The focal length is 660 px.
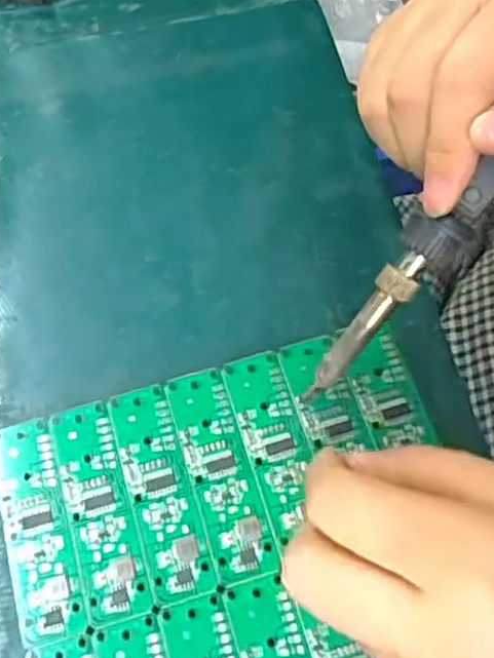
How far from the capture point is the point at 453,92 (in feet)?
0.63

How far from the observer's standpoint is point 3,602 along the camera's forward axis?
233mm

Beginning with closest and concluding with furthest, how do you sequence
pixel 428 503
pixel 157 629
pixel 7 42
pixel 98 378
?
pixel 428 503, pixel 157 629, pixel 98 378, pixel 7 42

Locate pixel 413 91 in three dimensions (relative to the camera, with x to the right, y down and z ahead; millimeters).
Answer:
(50, -74, 203)

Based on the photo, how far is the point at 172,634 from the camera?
0.23 metres

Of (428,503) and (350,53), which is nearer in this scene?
(428,503)

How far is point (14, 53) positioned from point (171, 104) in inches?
3.17

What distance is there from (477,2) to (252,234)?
0.12m

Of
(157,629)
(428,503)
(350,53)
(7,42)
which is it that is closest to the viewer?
(428,503)

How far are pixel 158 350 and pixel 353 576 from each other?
0.362 feet

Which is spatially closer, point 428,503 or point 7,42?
point 428,503

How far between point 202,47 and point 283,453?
7.33 inches

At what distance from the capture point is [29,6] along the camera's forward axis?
0.971 feet

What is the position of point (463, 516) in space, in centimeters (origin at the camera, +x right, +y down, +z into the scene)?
(5.0, 4.3, 17.6)

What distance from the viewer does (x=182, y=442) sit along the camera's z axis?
9.50 inches

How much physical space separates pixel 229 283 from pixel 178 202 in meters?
0.04

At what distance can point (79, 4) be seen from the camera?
0.30 metres

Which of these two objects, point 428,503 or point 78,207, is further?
point 78,207

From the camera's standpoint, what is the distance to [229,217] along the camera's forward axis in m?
0.28

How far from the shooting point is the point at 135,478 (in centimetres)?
23.6

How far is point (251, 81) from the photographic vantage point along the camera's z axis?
29.5 centimetres

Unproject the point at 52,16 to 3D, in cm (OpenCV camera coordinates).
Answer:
(-9.5, -15.3, 29.6)

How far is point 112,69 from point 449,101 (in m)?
0.17
